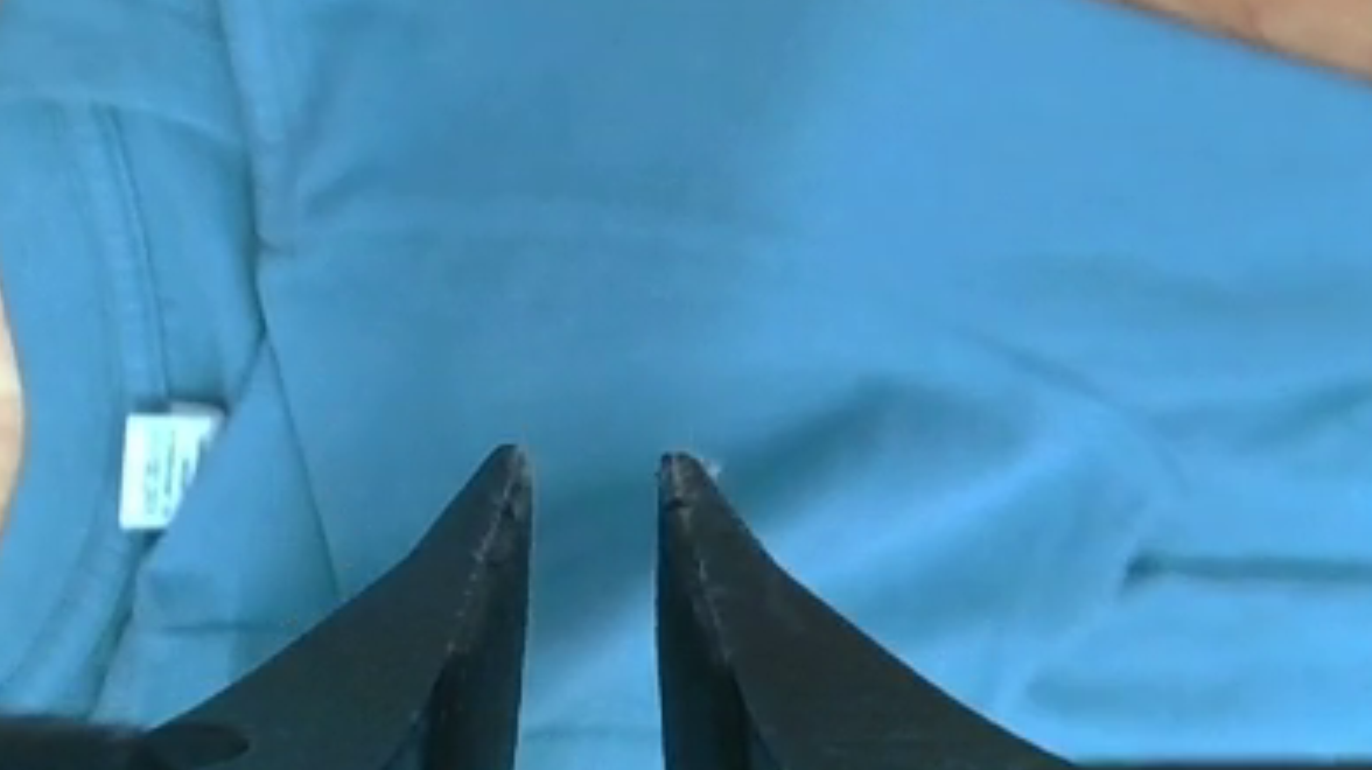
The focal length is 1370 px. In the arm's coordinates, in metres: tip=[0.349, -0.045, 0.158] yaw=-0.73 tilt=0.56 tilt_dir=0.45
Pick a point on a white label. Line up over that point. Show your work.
White label: at (169, 439)
Where the gripper would land: (438, 177)
Error right in the picture ≈ -0.057 m
Error up in the picture ≈ -0.054 m
Picture right, in the arm's axes = (cos(yaw), sin(yaw)) = (cos(-0.73), sin(-0.73)) = (0.745, -0.667)
Picture up, in the arm's axes = (-sin(yaw), cos(yaw)) = (0.667, 0.745)
Move = error right * picture right + error up * picture up = -0.057 * (0.745, -0.667) + (-0.054) * (0.667, 0.745) = (-0.078, -0.002) m
New position = tip + move = (0.349, -0.045) + (-0.078, -0.002) = (0.271, -0.047) m
Length of the move = sqrt((-0.078)^2 + (-0.002)^2) = 0.078 m
Lined up already (within 0.02 m)? 0.078 >= 0.02, so no
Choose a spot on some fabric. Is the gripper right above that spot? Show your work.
Fabric: at (1219, 397)
Where the gripper would land: (438, 177)
Error right in the picture ≈ 0.199 m
Error up in the picture ≈ -0.071 m
Picture right, in the arm's axes = (cos(yaw), sin(yaw)) = (cos(-0.73), sin(-0.73)) = (0.745, -0.667)
Picture up, in the arm's axes = (-sin(yaw), cos(yaw)) = (0.667, 0.745)
Move = error right * picture right + error up * picture up = 0.199 * (0.745, -0.667) + (-0.071) * (0.667, 0.745) = (0.101, -0.186) m
New position = tip + move = (0.349, -0.045) + (0.101, -0.186) = (0.450, -0.231) m
Length of the move = sqrt(0.101^2 + (-0.186)^2) = 0.212 m
Lined up (within 0.02 m)? 0.212 >= 0.02, so no
